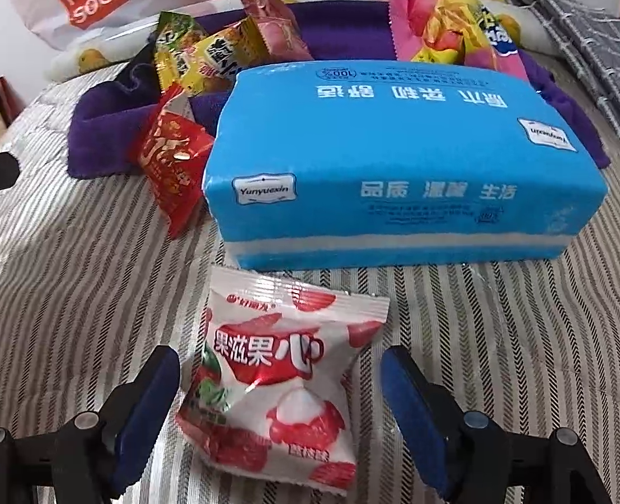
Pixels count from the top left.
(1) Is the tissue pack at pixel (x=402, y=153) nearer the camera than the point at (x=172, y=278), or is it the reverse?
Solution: Out of the tissue pack at pixel (x=402, y=153) and the point at (x=172, y=278), closest to the camera is the tissue pack at pixel (x=402, y=153).
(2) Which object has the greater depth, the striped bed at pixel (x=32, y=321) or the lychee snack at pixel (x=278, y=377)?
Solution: Looking at the striped bed at pixel (x=32, y=321) and the lychee snack at pixel (x=278, y=377), the one further back is the striped bed.
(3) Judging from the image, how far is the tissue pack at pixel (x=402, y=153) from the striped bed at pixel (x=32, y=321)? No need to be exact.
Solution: The 3D distance between the tissue pack at pixel (x=402, y=153) and the striped bed at pixel (x=32, y=321) comes to 19 cm.
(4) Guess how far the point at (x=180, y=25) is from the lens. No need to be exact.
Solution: From the viewpoint of this photo, the point at (x=180, y=25) is 22 cm away.
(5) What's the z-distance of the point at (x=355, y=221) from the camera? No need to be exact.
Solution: The photo places the point at (x=355, y=221) at a depth of 12 cm.
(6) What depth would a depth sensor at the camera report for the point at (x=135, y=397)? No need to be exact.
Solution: The z-distance from the camera to the point at (x=135, y=397) is 8 cm.
